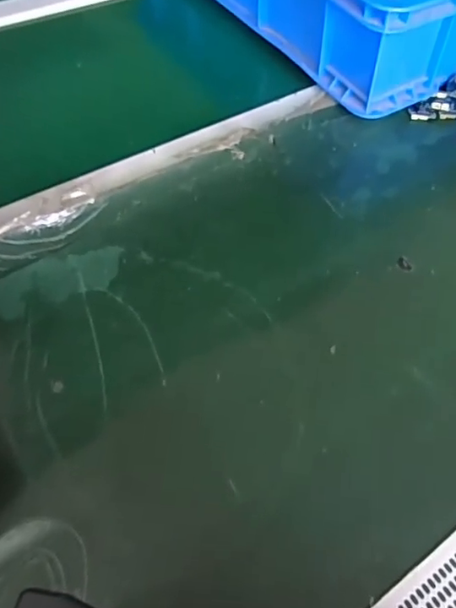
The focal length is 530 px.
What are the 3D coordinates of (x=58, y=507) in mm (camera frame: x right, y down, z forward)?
(-96, 116, 324)

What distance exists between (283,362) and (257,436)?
5.7 cm

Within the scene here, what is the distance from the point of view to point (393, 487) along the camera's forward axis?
0.328 meters

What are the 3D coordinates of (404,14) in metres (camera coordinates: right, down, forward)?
(0.153, -0.253, 0.432)

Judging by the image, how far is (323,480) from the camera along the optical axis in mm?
331

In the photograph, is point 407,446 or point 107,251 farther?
point 107,251

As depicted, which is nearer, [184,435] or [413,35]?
[184,435]

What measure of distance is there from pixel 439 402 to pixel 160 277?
0.224m

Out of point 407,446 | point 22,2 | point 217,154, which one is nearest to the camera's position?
point 407,446

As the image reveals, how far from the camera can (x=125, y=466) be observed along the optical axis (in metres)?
0.334

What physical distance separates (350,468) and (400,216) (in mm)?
231

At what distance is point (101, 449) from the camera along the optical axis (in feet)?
1.118

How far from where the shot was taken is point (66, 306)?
0.400 meters

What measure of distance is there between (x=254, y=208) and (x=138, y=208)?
9.8 cm

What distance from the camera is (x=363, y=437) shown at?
0.346 meters

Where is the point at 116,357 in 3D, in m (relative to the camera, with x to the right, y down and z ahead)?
(-0.076, 0.036, 0.374)

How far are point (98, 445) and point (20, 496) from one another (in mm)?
49

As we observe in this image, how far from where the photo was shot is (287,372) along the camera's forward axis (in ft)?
1.214

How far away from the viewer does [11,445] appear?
342mm

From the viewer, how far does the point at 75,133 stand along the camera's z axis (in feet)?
3.248

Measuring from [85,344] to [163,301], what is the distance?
0.203 feet

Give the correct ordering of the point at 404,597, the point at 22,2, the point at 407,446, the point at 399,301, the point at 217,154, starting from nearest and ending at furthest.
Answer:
the point at 404,597
the point at 407,446
the point at 399,301
the point at 217,154
the point at 22,2

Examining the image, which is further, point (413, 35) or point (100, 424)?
point (413, 35)
